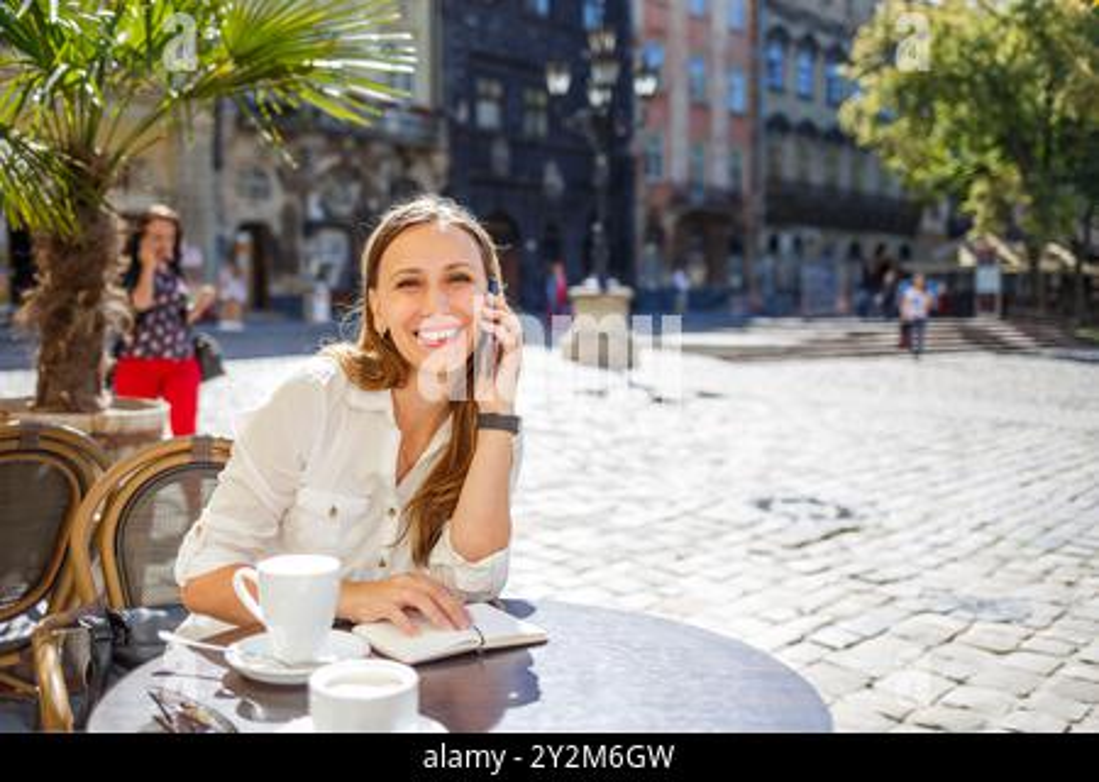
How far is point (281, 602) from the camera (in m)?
1.571
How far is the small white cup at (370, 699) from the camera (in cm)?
130.1
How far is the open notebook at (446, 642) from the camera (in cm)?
177.5
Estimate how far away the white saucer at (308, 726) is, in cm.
142.1
